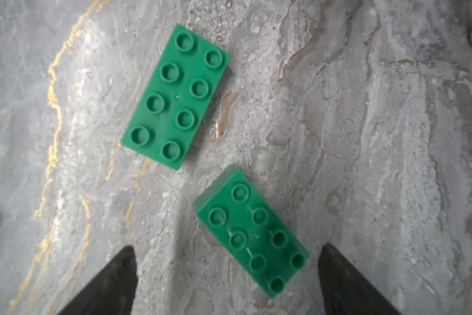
The straight-line distance between the gripper tips and the green brick located at column 234, row 212 is 3.5cm.
